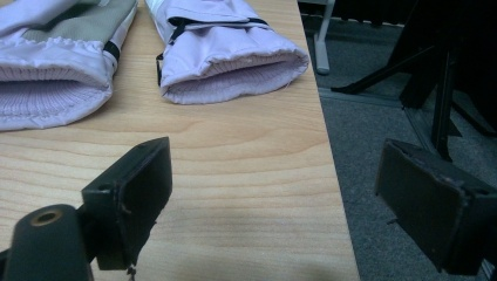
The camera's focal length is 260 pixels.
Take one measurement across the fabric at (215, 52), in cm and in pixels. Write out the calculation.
Actual span: about 10.7 cm
Opposite edges: (164, 52), (304, 52)
Span in pixels = 304 - 164 = 140 px
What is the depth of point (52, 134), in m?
0.163
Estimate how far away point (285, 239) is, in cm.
12.4
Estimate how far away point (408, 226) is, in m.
0.077
